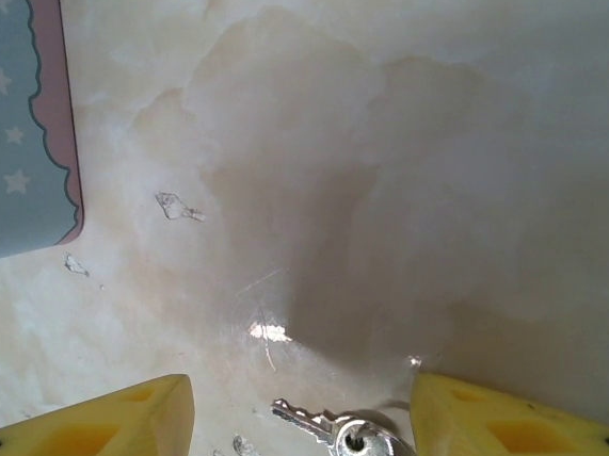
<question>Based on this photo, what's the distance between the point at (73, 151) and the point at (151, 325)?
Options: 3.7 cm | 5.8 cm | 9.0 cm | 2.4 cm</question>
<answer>5.8 cm</answer>
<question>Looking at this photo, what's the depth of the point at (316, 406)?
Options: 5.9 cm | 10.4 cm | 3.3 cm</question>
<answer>10.4 cm</answer>
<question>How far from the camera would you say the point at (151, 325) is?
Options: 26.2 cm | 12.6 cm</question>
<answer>12.6 cm</answer>
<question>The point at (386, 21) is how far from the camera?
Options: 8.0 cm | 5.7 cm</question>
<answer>8.0 cm</answer>
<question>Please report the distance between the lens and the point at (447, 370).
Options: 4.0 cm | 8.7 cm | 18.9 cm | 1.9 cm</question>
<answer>8.7 cm</answer>
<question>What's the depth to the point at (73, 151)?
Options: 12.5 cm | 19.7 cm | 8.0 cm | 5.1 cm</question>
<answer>12.5 cm</answer>
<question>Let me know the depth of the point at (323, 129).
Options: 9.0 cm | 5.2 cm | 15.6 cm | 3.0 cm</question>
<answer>9.0 cm</answer>
